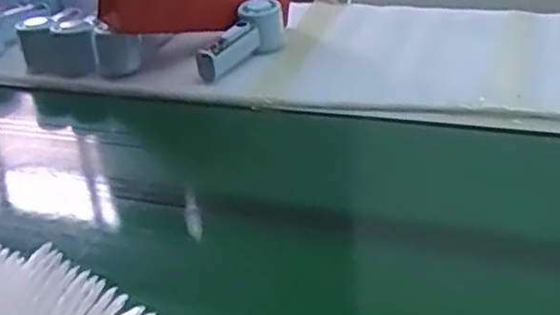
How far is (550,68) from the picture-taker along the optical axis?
0.82 m

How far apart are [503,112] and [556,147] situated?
1.046 ft

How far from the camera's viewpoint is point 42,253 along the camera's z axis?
424 millimetres

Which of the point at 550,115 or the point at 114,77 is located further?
the point at 114,77

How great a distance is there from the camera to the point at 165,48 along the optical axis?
0.98m

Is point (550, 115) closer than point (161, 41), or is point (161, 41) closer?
point (550, 115)

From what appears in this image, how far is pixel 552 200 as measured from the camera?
3.502 ft

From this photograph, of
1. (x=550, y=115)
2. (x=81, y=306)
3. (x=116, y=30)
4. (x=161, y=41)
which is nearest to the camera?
(x=81, y=306)

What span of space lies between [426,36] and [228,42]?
279 mm

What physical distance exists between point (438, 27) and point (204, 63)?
1.124 ft

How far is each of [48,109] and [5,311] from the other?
0.60 metres

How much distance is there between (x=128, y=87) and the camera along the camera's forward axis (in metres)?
0.90

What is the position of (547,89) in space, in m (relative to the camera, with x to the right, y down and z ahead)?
(0.291, -0.075, 0.787)

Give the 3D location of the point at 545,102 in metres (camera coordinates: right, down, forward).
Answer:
(0.281, -0.059, 0.768)

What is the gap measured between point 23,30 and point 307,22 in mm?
391

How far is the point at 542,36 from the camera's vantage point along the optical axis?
3.005 ft

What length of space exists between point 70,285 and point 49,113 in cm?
58.7

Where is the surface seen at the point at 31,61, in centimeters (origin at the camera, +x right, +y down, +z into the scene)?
(-33.7, -13.0, 97.5)

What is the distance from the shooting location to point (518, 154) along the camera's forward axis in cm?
105.3

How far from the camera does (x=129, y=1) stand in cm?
87.0

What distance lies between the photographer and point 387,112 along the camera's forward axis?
78.9 cm

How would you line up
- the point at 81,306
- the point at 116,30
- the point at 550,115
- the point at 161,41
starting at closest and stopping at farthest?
the point at 81,306
the point at 550,115
the point at 116,30
the point at 161,41
